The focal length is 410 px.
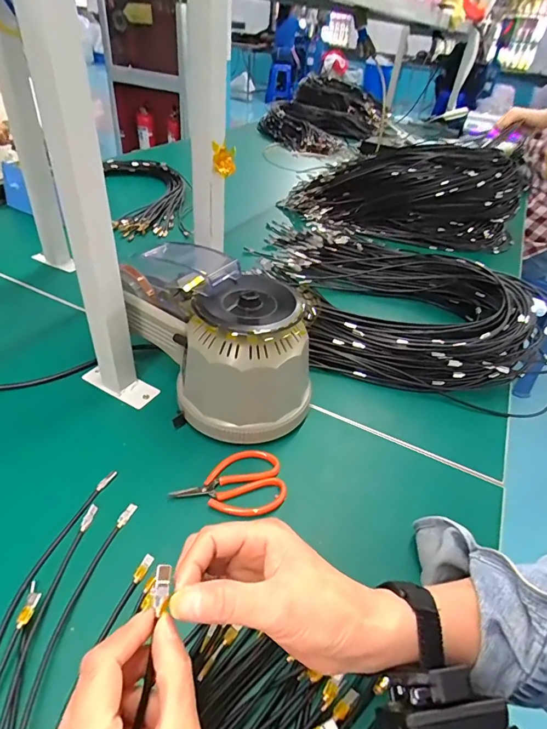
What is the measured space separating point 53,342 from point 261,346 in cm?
41.3

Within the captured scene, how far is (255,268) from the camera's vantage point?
0.798 m

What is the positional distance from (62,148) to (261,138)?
5.512ft

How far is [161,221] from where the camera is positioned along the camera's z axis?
94.3 centimetres

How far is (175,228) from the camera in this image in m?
0.929

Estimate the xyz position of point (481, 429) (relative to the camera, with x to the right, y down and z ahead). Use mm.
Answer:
(276, 86, 542)

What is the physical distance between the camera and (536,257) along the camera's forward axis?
1445 millimetres

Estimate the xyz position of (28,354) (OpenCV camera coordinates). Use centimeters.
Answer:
(-38.1, -1.5, 63.7)

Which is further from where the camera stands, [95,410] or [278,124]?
[278,124]

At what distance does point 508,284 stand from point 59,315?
0.723 metres

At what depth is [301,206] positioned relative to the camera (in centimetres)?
107.9

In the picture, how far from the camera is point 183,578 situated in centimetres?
22.3

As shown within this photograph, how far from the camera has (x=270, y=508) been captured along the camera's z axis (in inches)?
15.91

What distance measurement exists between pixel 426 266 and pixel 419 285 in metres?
0.036

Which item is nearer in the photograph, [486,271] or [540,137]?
[486,271]

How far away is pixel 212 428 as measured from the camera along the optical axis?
45.4 centimetres

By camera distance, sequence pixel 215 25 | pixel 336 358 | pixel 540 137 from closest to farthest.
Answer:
pixel 215 25, pixel 336 358, pixel 540 137

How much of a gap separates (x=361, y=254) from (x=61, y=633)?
748 mm

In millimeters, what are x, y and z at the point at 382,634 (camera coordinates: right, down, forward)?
(61, 150, 228)

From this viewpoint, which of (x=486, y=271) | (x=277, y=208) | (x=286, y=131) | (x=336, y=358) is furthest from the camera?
(x=286, y=131)

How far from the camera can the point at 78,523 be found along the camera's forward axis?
37.8cm

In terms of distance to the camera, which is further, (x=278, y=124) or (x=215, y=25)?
(x=278, y=124)

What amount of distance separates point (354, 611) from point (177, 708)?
9.9cm
